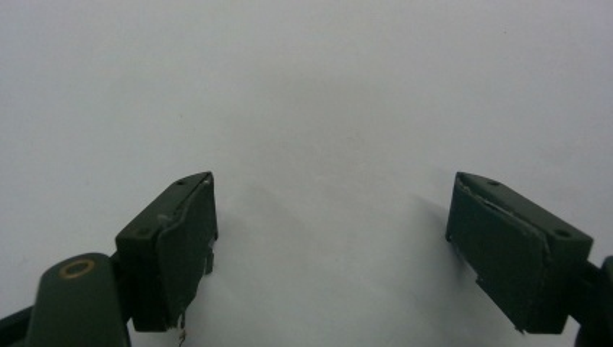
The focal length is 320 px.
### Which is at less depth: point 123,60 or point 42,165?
point 42,165

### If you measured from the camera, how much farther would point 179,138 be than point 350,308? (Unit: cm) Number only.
2.4

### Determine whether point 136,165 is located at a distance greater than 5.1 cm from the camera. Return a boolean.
True

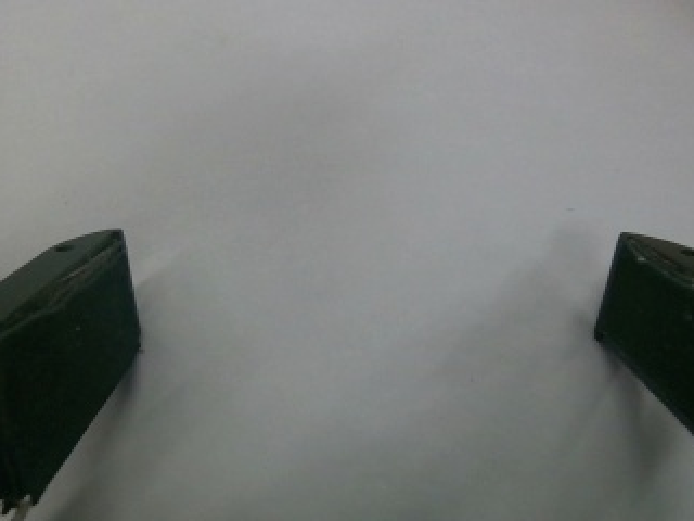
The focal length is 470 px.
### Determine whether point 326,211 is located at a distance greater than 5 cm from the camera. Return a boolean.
True

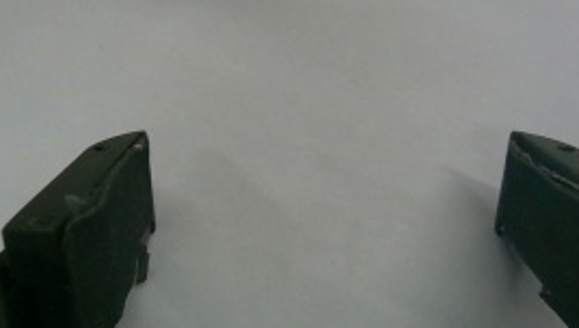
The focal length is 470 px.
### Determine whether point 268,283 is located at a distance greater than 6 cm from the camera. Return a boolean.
True

